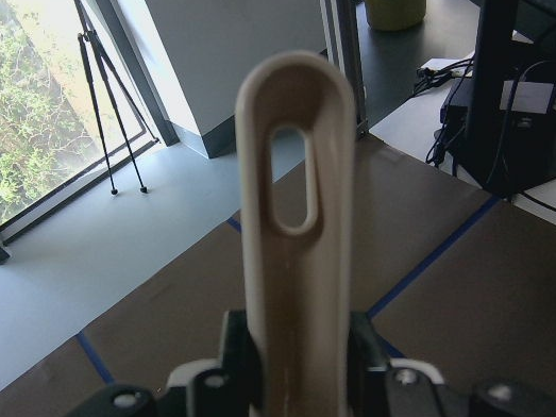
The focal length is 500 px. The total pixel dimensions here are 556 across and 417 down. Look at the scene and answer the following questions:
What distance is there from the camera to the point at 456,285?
0.522 m

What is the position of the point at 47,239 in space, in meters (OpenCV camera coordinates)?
(-0.970, 0.132, 2.059)

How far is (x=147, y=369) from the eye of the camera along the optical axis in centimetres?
53.1

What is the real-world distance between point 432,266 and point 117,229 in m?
1.676

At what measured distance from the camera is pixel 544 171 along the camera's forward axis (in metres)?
0.682

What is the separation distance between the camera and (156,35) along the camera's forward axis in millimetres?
1683

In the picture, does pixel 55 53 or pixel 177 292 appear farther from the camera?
pixel 55 53

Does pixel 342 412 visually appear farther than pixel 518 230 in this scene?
No

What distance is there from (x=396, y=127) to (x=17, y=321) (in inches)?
63.35

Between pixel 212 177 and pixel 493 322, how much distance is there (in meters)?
1.700

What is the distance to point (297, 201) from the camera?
0.641 meters

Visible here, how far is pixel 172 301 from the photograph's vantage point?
0.585 meters

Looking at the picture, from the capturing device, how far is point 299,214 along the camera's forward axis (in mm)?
618

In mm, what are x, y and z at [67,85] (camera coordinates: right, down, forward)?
(-849, -496, 1985)

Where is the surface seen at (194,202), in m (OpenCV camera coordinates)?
(-0.342, -0.024, 2.016)

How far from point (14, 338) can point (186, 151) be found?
3.393 feet

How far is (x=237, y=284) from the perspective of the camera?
58.2 cm

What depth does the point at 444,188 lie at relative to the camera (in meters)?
0.614

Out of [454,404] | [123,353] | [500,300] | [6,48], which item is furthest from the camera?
[6,48]

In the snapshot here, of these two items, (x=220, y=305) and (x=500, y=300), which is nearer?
(x=500, y=300)

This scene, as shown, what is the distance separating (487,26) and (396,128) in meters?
0.247

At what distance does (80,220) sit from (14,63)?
2.182 ft

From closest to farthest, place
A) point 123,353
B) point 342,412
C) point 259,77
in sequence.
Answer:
point 259,77
point 342,412
point 123,353
